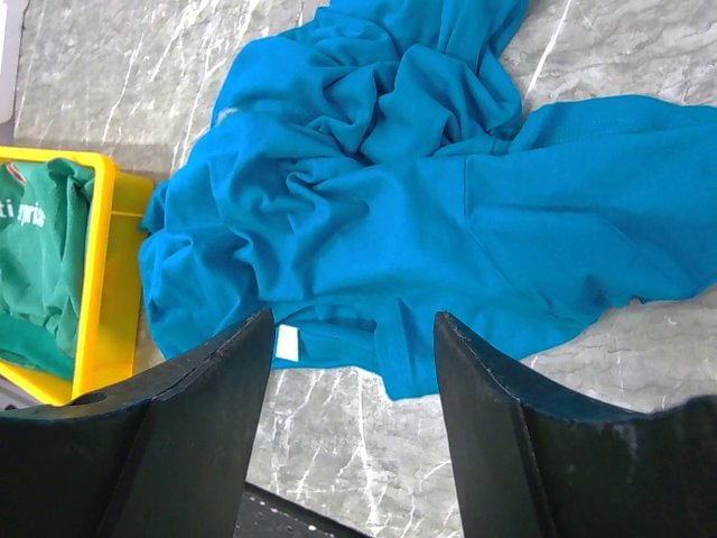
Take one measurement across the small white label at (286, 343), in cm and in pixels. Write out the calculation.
Actual size ≈ 2.6 cm
Endpoints: (286, 325), (286, 360)
Size in pixels = 360 − 325 = 35 px
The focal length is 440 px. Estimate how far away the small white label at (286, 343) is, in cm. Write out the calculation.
Distance from the camera = focal length × actual size / size in pixels = 440 × 2.6 / 35 = 32.7 cm
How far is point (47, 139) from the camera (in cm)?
55.8
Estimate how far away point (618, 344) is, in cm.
23.7
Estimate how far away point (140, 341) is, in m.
0.451
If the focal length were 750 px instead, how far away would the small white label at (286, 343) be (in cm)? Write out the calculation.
Distance from the camera = focal length × actual size / size in pixels = 750 × 2.6 / 35 = 55.7 cm
